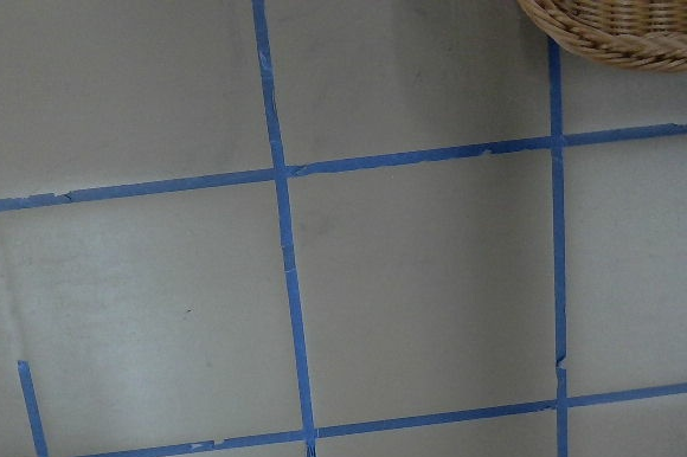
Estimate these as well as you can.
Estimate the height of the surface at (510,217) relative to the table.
Approximately 0.0 cm.

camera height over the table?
Approximately 47.2 cm.

